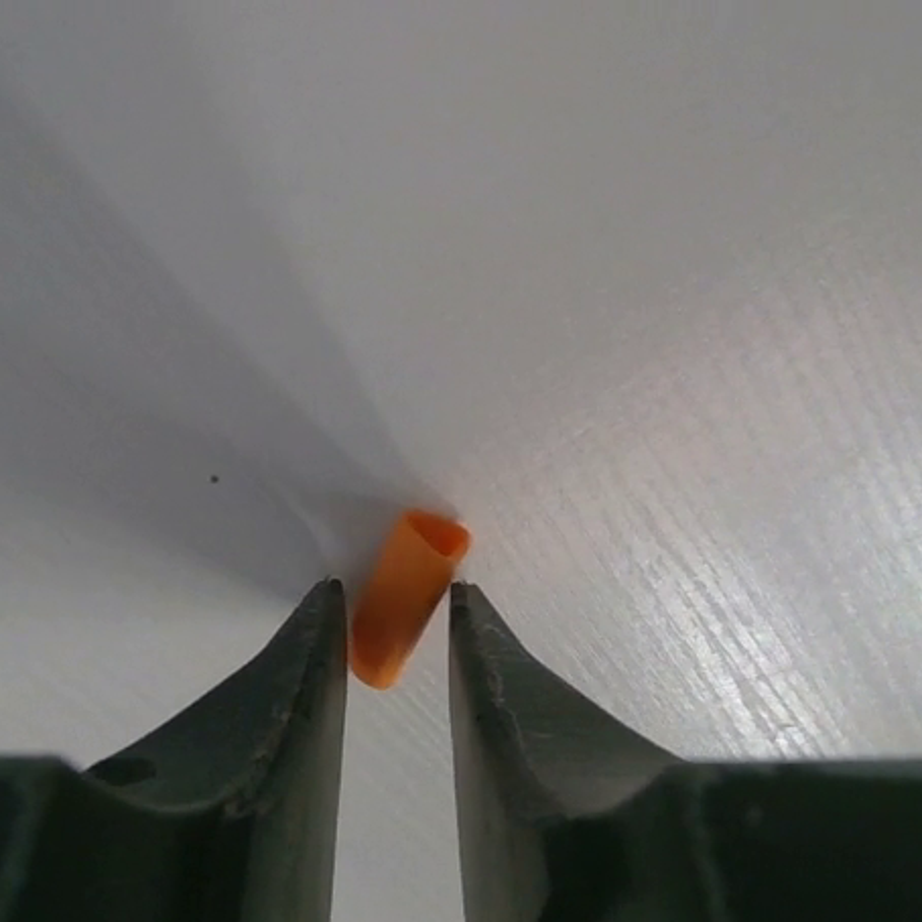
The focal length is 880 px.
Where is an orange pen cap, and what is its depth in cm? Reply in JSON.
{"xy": [411, 575], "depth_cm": 14.3}
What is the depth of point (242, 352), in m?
0.126
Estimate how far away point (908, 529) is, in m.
0.158
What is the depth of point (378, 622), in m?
0.147
